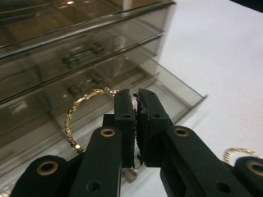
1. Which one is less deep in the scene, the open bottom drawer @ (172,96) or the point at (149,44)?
the point at (149,44)
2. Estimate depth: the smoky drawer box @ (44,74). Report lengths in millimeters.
130 mm
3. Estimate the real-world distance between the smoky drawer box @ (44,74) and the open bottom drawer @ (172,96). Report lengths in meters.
0.17 m
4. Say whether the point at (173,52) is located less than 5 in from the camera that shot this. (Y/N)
N
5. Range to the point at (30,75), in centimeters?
12 cm
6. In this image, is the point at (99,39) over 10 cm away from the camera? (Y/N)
Y
